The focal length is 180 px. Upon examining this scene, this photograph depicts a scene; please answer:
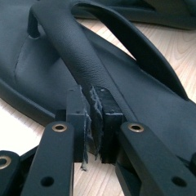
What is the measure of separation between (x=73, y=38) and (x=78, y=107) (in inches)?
2.53

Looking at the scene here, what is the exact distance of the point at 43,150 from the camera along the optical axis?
0.193 ft

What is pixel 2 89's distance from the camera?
0.140 m

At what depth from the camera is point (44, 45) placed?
0.168m

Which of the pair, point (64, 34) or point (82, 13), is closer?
point (64, 34)

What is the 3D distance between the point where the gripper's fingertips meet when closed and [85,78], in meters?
0.014

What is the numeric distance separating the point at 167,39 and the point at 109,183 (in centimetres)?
21.0

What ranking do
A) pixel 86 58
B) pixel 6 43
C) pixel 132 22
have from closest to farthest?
pixel 86 58 < pixel 6 43 < pixel 132 22

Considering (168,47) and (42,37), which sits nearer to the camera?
(42,37)

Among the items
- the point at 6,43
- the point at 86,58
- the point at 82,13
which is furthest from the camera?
the point at 82,13

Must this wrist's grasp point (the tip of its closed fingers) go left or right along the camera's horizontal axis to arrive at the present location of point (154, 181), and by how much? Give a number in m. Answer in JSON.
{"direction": "right", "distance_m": 0.024}

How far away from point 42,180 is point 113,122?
4.2 centimetres

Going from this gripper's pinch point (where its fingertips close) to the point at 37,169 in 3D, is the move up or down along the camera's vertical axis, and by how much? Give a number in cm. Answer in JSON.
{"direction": "down", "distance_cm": 2.0}

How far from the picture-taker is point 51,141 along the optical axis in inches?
2.50

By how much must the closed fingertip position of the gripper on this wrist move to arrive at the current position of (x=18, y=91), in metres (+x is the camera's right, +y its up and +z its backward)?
(-0.058, 0.007, -0.029)

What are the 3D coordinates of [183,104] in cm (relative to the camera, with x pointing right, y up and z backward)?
(8.5, -0.6, -19.5)

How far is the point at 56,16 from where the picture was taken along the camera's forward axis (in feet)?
0.428

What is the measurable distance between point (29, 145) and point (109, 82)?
0.282 feet

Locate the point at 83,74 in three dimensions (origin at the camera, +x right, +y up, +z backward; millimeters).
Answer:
(-9, 15, -113)

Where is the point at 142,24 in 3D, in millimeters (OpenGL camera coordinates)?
(61, 104, -262)

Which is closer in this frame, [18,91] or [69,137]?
[69,137]

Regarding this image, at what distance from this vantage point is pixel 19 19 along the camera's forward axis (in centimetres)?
17.0

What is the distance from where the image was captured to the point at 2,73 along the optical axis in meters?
0.142

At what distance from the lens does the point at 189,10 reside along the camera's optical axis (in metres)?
0.268

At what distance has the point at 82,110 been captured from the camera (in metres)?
0.081

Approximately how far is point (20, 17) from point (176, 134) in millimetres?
190

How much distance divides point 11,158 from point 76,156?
3.1 cm
